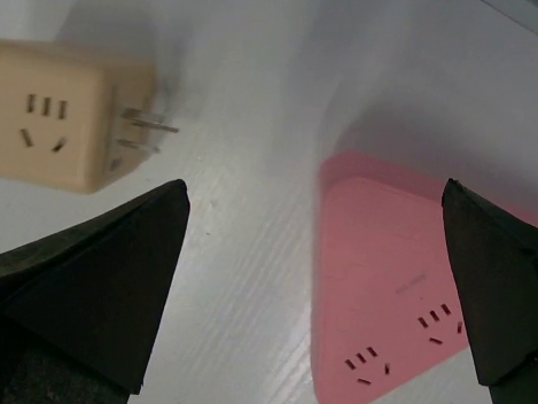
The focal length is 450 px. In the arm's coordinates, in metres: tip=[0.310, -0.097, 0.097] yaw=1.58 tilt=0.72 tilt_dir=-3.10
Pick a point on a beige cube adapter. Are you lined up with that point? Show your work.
Beige cube adapter: at (56, 117)
Spot straight below the gripper: (326, 148)
Gap right in the picture ≈ -0.104 m
Gap up in the picture ≈ 0.022 m
Picture right, in the arm's axes = (cos(yaw), sin(yaw)) = (cos(1.58), sin(1.58)) = (-0.009, 1.000)
Picture up, in the arm's axes = (-sin(yaw), cos(yaw)) = (-1.000, -0.009)
Move = gap right × picture right + gap up × picture up = -0.104 × (-0.009, 1.000) + 0.022 × (-1.000, -0.009) = (-0.021, -0.104) m
Target = tip + move = (0.310, -0.097) + (-0.021, -0.104) = (0.289, -0.201) m
Distance to move = √((-0.021)² + (-0.104)²) = 0.106 m
Lined up (within 0.02 m)? 0.106 ≥ 0.02, so no
